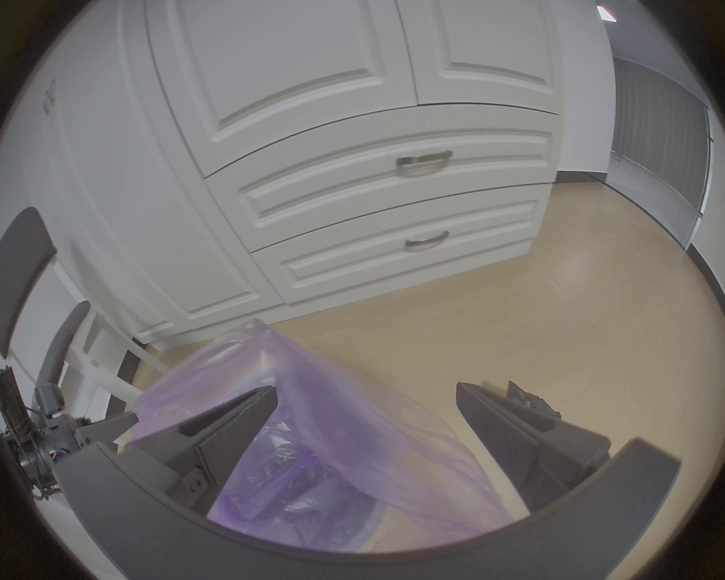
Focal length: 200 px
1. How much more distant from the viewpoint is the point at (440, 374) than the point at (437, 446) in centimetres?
10.1
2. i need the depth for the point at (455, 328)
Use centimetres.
45.4
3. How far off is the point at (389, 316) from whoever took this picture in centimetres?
52.5
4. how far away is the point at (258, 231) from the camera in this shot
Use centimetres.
36.7
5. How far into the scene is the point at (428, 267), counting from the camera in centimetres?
52.7
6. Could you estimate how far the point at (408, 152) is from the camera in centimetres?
30.2
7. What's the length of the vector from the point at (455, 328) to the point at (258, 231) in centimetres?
50.3
